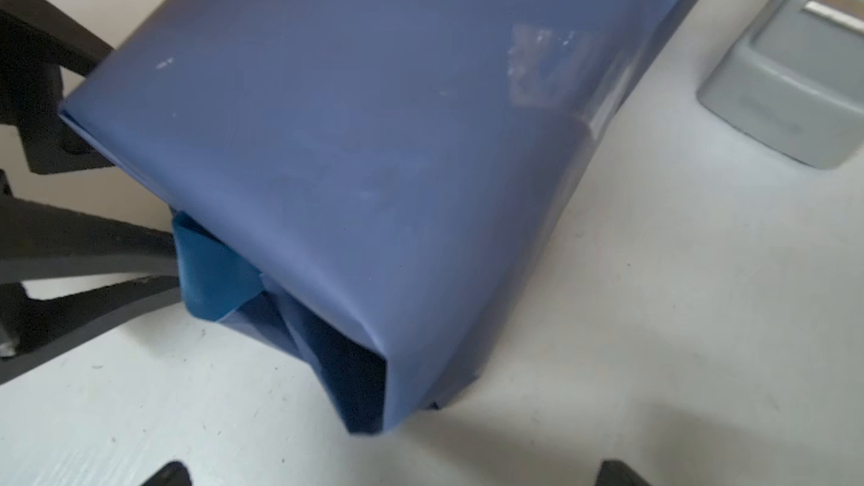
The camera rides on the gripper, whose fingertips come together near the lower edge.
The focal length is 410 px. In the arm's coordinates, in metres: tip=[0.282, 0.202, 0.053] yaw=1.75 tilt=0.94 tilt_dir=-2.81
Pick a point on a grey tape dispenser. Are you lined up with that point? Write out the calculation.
Grey tape dispenser: pixel (842, 58)
Going straight down, the gripper lands at: (416, 478)
Error right in the image ≈ 0.138 m
Error up in the image ≈ 0.107 m
Image right, in the arm's axes = (cos(yaw), sin(yaw)) = (cos(1.75), sin(1.75)) = (-0.178, 0.984)
Image up, in the arm's axes = (-sin(yaw), cos(yaw)) = (-0.984, -0.178)
Move = error right × image right + error up × image up = 0.138 × (-0.178, 0.984) + 0.107 × (-0.984, -0.178) = (-0.130, 0.117) m
New position = tip + move = (0.282, 0.202) + (-0.130, 0.117) = (0.152, 0.319) m
Length of the move = √((-0.130)² + 0.117²) = 0.175 m
Lined up (within 0.02 m)? 0.175 ≥ 0.02, so no
